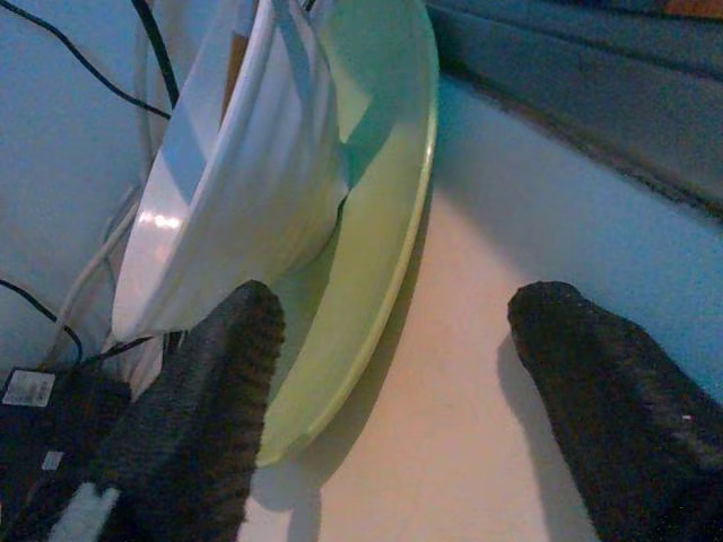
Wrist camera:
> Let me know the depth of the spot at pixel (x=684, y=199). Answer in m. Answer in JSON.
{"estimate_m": 0.08}
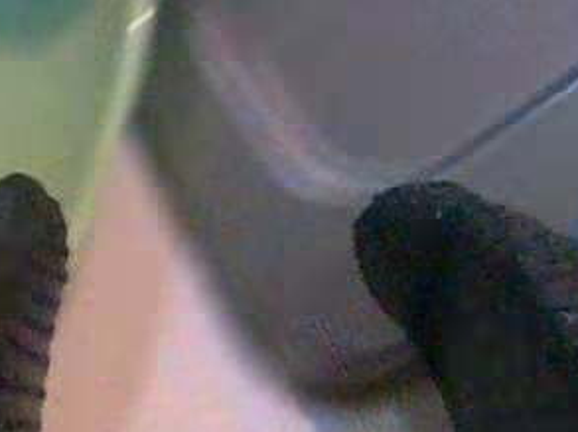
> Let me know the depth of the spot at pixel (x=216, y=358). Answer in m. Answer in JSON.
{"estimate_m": 0.11}
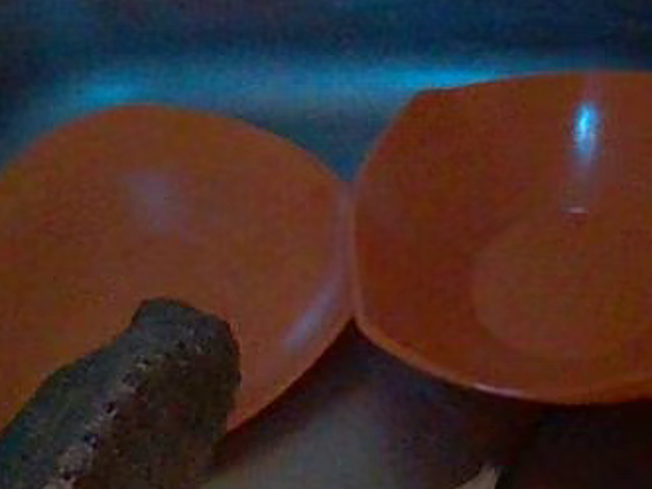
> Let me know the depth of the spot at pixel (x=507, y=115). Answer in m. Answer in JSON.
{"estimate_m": 0.37}
